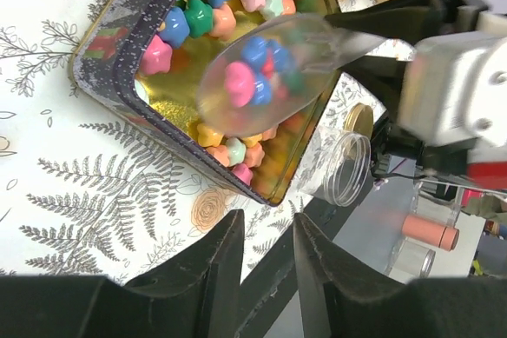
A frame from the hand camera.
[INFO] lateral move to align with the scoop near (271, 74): Right by 0.001 m
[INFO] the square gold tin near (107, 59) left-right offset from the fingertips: Left by 0.076 m
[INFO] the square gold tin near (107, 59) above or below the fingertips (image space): Above
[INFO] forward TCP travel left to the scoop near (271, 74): 0.091 m
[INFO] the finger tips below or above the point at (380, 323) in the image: Above
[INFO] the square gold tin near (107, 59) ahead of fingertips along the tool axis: 0.061 m
